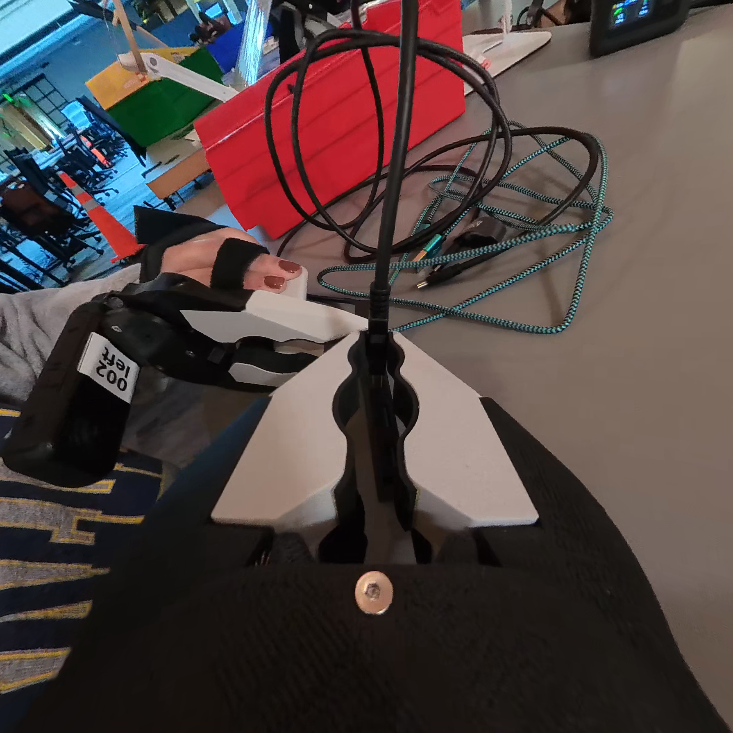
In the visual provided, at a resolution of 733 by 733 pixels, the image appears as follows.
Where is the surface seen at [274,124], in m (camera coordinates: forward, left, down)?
(0.300, 0.083, -0.218)

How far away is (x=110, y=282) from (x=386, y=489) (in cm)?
27.6

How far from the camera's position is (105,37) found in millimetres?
4522

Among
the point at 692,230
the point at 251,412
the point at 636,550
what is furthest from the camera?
the point at 692,230

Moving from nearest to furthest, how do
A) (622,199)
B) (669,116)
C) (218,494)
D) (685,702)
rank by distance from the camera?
(685,702) < (218,494) < (622,199) < (669,116)

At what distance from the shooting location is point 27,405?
173 mm

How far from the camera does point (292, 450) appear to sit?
0.08m

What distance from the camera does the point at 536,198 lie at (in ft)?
0.77

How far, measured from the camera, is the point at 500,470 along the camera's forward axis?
0.07 metres

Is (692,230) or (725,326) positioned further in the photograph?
(692,230)

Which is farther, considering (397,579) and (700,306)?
(700,306)

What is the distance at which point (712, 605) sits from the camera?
0.10 meters

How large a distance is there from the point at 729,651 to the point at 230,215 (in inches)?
23.06

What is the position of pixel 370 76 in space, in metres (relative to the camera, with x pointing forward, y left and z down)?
(0.254, -0.003, -0.225)

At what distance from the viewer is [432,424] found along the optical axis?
0.283 feet

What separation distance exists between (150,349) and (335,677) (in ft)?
0.72

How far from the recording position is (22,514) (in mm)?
204

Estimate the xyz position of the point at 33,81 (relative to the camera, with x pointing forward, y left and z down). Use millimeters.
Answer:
(4421, 4325, -3708)

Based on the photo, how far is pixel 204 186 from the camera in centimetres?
64.7

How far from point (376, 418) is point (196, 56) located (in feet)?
4.16

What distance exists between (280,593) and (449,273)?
0.21 meters

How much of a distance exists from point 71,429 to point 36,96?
23.028ft
